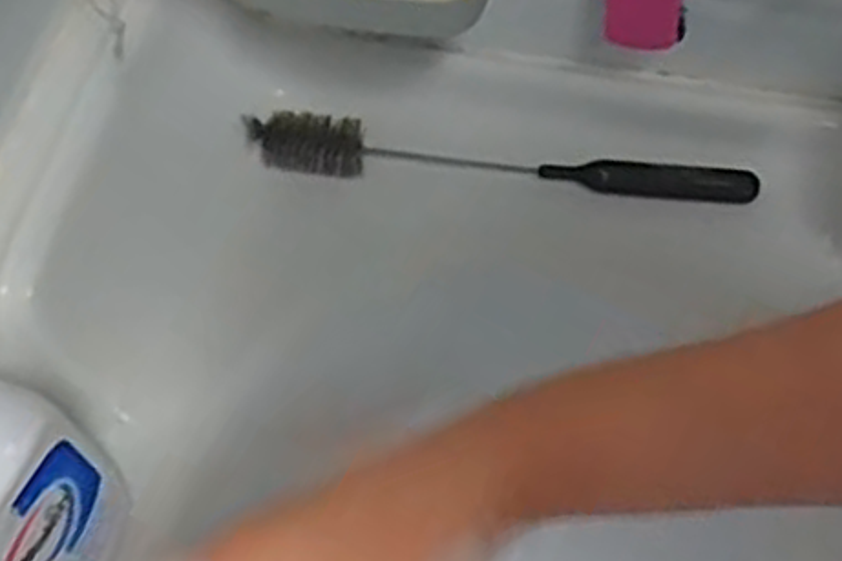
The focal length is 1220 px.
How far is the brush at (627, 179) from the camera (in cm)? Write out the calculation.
Edge pixels: (247, 137), (758, 193)
Physical span across the view ≈ 29.4 cm
Span in pixels = √((758 - 247)² + (193 - 137)²) = 514 px
Depth = focal length × physical span / span in pixels = 1220 × 29.4 / 514 = 69.8 cm
